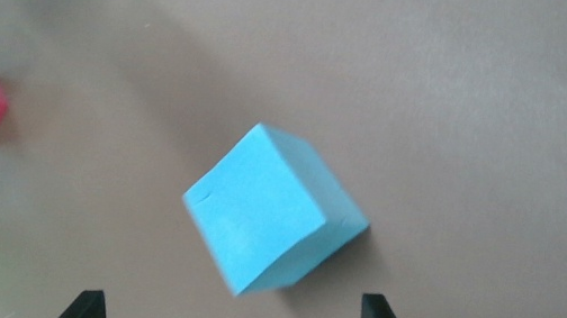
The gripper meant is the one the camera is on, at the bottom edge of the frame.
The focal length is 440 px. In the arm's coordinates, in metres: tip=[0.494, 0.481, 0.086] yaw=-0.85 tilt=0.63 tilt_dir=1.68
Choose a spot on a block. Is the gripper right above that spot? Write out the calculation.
Block: pixel (275, 208)
Going straight down, the gripper lands at: (336, 282)
Offset right in the image ≈ -0.005 m
Offset up in the image ≈ 0.039 m
Image right, in the arm's axes = (cos(yaw), sin(yaw)) = (cos(-0.85), sin(-0.85)) = (0.660, -0.751)
Image up, in the arm's axes = (-sin(yaw), cos(yaw)) = (0.751, 0.660)
Move = offset right * image right + offset up * image up = -0.005 * (0.660, -0.751) + 0.039 * (0.751, 0.660) = (0.026, 0.029) m
Target = tip + move = (0.494, 0.481) + (0.026, 0.029) = (0.520, 0.510) m
Length of the move = sqrt(0.026^2 + 0.029^2) = 0.039 m
Lined up (within 0.02 m)? 0.039 >= 0.02, so no
